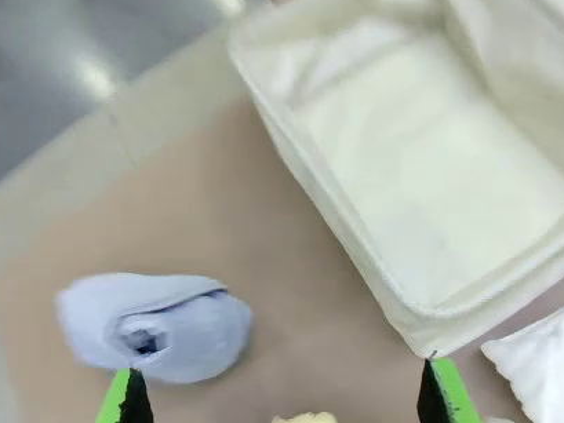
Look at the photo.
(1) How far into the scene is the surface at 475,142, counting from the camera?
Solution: 43.4 cm.
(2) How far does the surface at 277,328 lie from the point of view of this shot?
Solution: 42.8 cm.
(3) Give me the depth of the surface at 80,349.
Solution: 42.4 cm.
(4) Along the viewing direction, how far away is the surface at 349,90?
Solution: 48.3 cm.
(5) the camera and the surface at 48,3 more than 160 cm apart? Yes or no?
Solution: Yes.
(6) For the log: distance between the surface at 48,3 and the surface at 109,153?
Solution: 113.5 cm.
